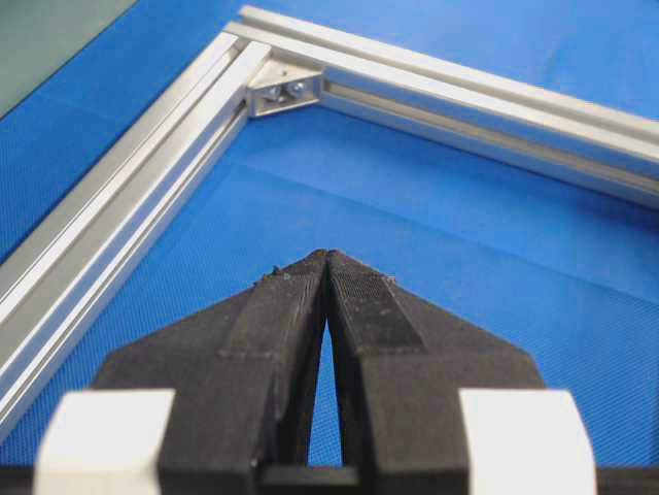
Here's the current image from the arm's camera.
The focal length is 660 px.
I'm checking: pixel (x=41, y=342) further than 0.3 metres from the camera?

No

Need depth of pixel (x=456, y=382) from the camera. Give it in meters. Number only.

0.072

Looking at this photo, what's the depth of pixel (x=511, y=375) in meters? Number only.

0.073

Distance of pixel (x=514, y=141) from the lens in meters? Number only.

0.319

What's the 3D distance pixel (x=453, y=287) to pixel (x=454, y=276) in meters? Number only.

0.006

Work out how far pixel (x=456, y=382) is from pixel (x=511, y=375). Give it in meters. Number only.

0.006

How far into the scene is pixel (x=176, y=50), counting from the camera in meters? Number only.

0.377

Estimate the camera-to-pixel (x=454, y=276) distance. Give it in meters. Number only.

0.279

